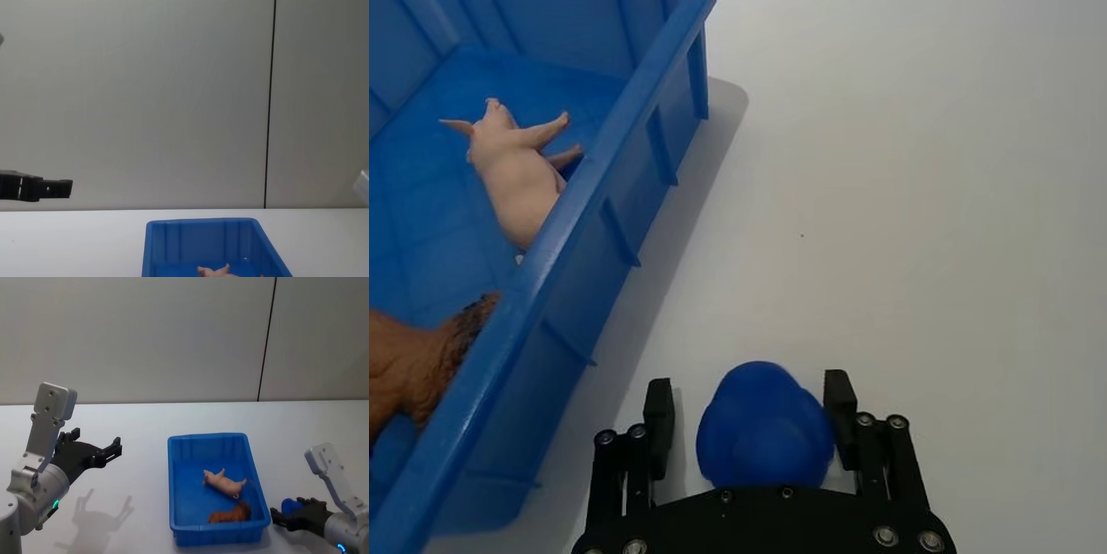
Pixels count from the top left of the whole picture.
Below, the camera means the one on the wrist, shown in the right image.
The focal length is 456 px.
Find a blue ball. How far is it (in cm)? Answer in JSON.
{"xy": [763, 424], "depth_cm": 14.9}
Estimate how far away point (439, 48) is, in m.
0.256
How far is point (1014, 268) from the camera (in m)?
0.202
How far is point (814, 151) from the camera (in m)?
0.234
